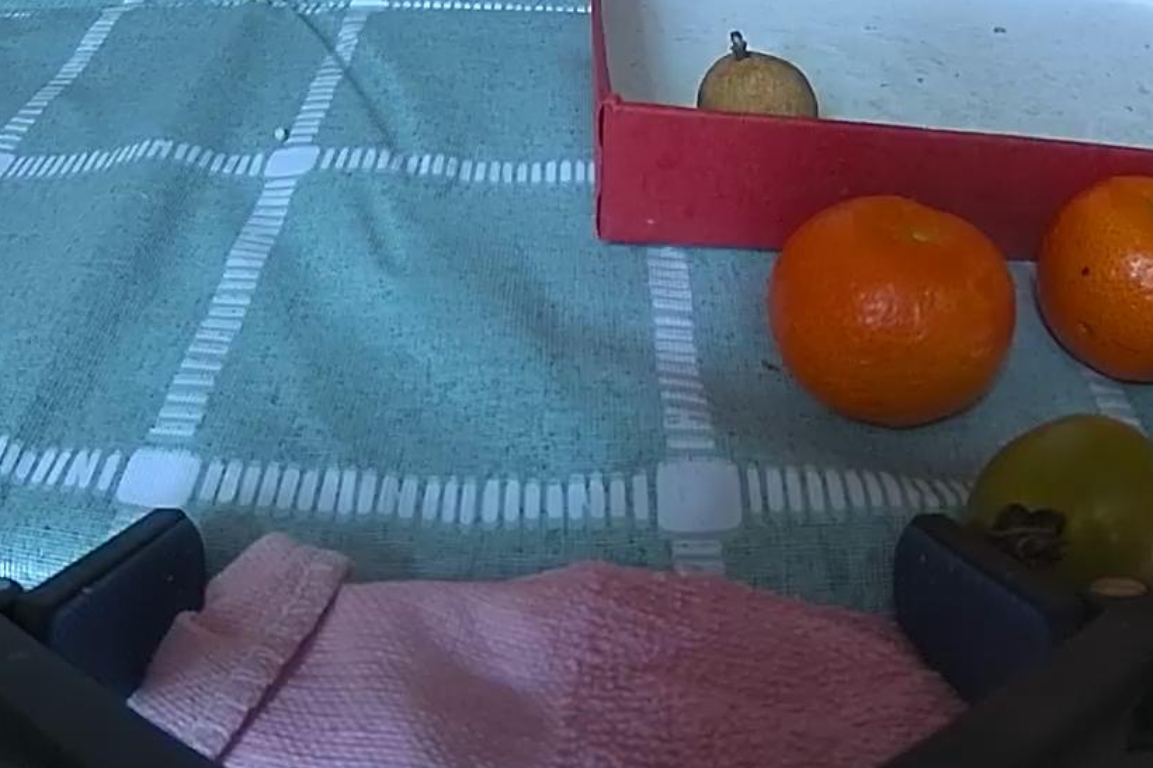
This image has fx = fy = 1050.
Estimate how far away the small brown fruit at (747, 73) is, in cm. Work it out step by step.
Physical size ≈ 2.3 cm
Edge pixels: (709, 70), (805, 78)
Size in the image = √((805 − 709)² + (78 − 70)²) = 96 px
Distance = focal length × physical size / size in the image = 1050 × 2.3 / 96 = 25.2 cm
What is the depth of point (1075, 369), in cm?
19.5
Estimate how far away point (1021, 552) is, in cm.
12.6
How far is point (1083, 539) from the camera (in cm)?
12.7
